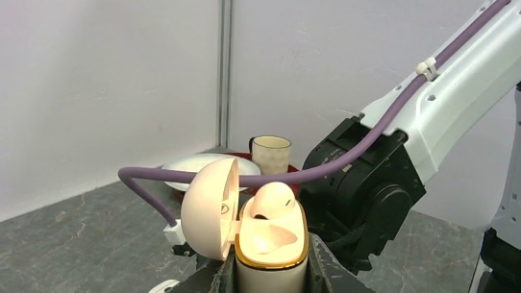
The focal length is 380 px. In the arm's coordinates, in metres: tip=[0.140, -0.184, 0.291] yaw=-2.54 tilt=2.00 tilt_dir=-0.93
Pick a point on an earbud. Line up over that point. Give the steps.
Earbud: at (274, 202)
Spot straight below the gripper: (274, 243)
Error right in the image: about -0.002 m
Error up in the image: about -0.012 m, after correcting for the viewing angle (in raw pixels, the point is above the landing spot)
Image right, in the arm's axes = (cos(yaw), sin(yaw)) = (cos(-2.54), sin(-2.54)) = (-0.824, -0.566)
Image up, in the arm's axes = (-sin(yaw), cos(yaw)) = (0.566, -0.824)
Move = error right * image right + error up * image up = -0.002 * (-0.824, -0.566) + (-0.012) * (0.566, -0.824) = (-0.005, 0.011) m
Goal = tip + move = (0.140, -0.184) + (-0.005, 0.011) = (0.135, -0.173) m
Length of the move = sqrt((-0.005)^2 + 0.011^2) = 0.012 m
Lined up to begin with (within 0.02 m)? 0.012 < 0.02, so yes
